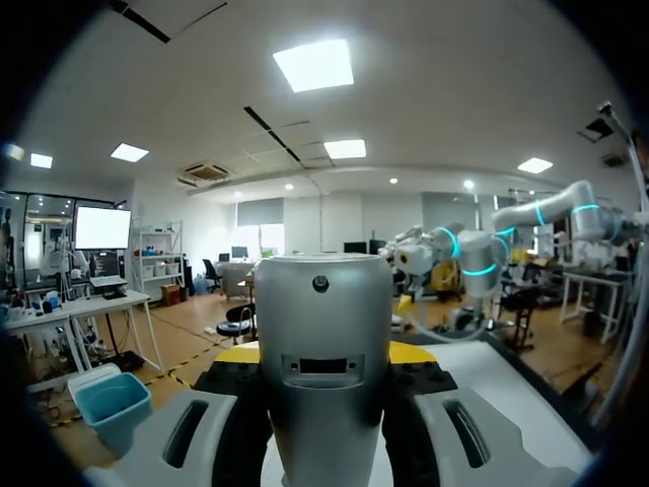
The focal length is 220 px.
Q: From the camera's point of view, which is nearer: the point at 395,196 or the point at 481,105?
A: Between the point at 395,196 and the point at 481,105, the one closer to the camera is the point at 481,105.
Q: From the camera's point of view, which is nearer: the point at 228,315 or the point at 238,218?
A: Between the point at 228,315 and the point at 238,218, the one closer to the camera is the point at 228,315.
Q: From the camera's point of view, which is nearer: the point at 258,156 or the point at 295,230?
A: Between the point at 258,156 and the point at 295,230, the one closer to the camera is the point at 258,156.
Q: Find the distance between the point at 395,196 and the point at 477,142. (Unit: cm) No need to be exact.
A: The distance from the point at 395,196 to the point at 477,142 is 235 centimeters.
